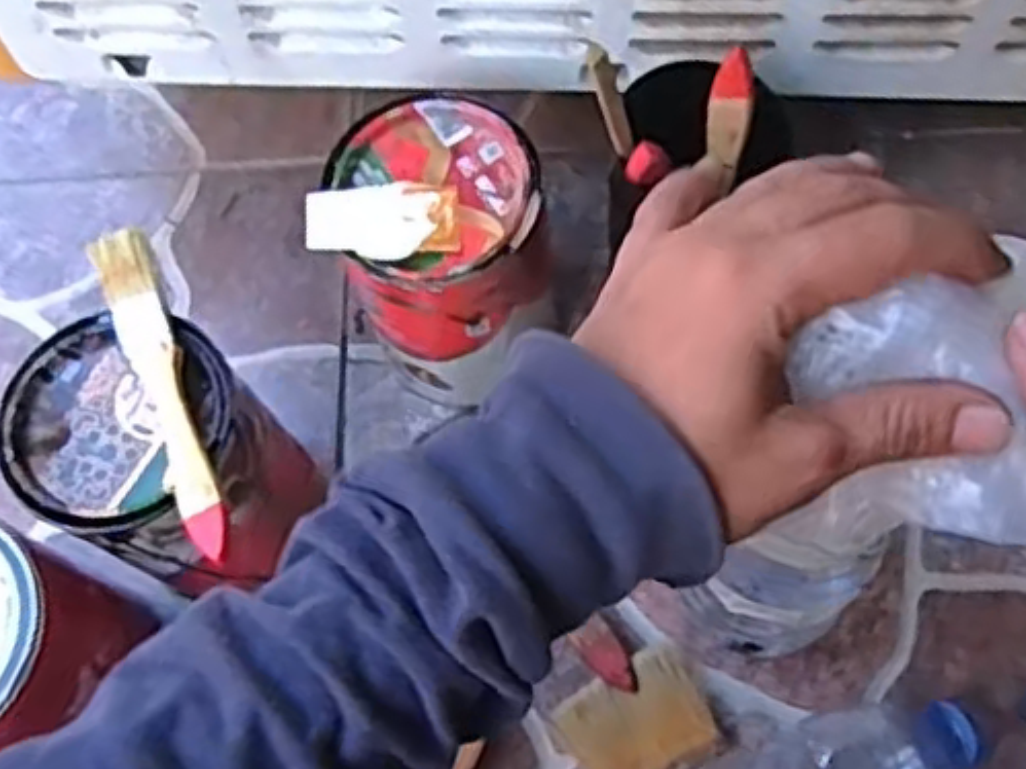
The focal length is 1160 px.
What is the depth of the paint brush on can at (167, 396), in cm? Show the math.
Endpoints: (111, 230), (220, 560)
Real size ≈ 14.5 cm
Size in the image = sqrt((220 - 111)^2 + (560 - 230)^2) = 348 px
Depth = focal length * real size / size in the image = 1160 * 14.5 / 348 = 48.3 cm
